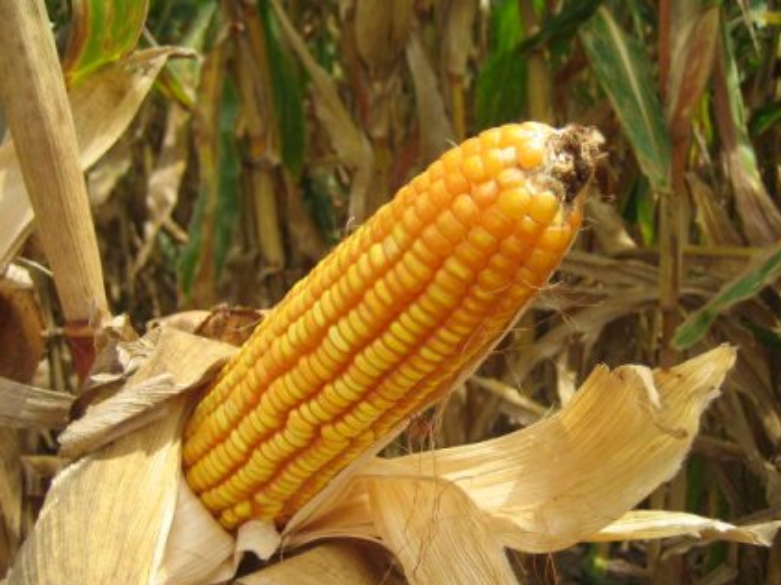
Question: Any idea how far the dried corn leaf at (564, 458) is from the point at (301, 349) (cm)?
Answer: Estimated: 10.1 centimeters.

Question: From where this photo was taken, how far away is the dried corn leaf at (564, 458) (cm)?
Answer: Roughly 56.1 centimeters from the viewpoint.

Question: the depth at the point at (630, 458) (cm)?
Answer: 54.2 centimeters or so.

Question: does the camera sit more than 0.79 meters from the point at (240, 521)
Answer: no

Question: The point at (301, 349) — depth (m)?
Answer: It's roughly 0.525 meters from the lens.

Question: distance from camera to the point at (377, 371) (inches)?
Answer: It's about 20.2 inches away.

